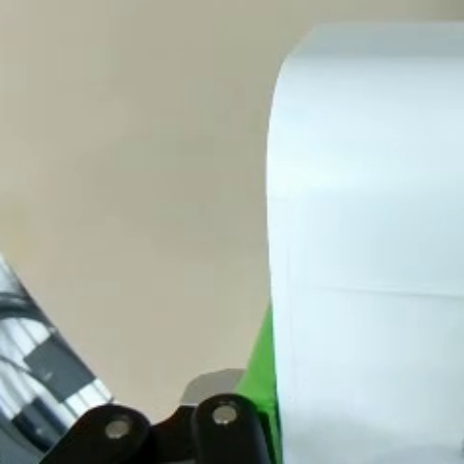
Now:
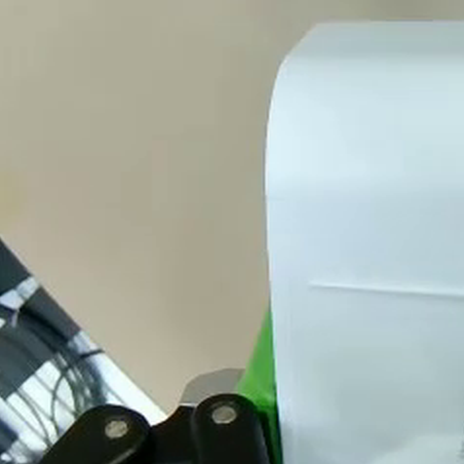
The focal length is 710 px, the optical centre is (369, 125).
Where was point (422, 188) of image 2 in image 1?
moved
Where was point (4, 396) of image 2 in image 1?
[60, 397]
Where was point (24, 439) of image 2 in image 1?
hidden
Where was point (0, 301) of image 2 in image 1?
hidden
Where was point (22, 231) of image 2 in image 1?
[39, 272]
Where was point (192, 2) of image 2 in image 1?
[229, 19]
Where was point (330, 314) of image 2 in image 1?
moved
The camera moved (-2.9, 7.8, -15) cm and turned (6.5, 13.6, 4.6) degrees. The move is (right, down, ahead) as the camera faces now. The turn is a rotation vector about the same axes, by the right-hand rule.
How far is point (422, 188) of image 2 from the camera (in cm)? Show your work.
Match in image 1: it moved, so can't triangulate
Depth ≈ 9.5 cm
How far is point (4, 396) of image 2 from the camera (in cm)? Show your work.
Match in image 1: (60, 397)
Lens distortion: too large to triangulate
Depth ≈ 65.3 cm
